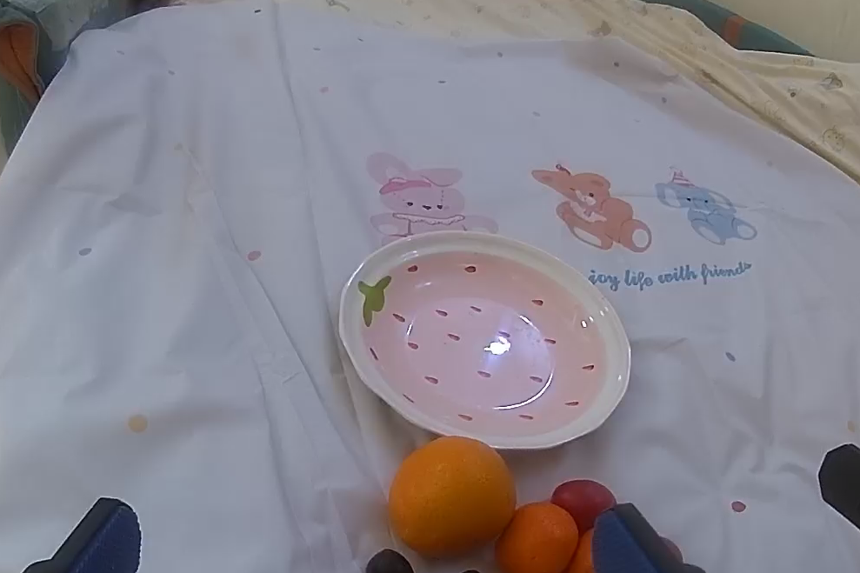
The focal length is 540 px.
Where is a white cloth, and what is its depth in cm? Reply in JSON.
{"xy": [175, 228], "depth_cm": 39.7}
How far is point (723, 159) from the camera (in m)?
0.607
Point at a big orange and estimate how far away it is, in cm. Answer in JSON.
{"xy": [455, 491], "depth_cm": 24.0}
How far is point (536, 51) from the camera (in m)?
0.801
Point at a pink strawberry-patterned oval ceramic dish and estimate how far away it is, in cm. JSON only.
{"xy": [483, 338], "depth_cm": 37.3}
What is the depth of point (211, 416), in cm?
28.2
